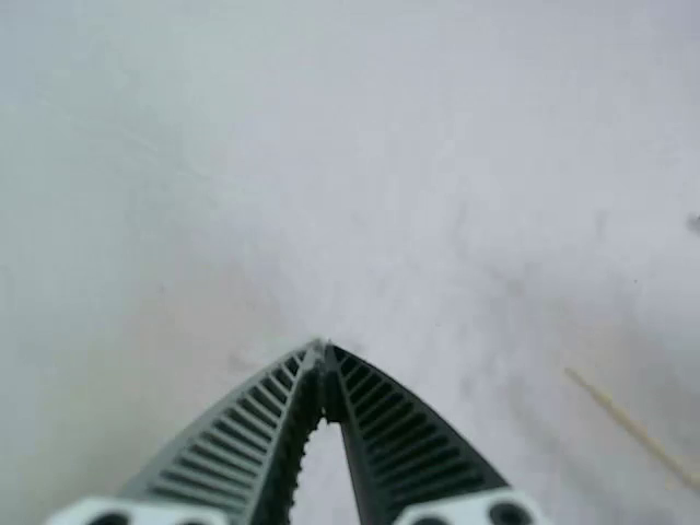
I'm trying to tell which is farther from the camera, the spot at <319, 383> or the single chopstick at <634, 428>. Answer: The single chopstick at <634, 428>
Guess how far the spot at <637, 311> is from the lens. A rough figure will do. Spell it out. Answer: Eighteen centimetres
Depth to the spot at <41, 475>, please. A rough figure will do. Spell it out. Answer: Seventeen centimetres
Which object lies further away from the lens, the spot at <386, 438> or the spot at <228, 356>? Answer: The spot at <228, 356>
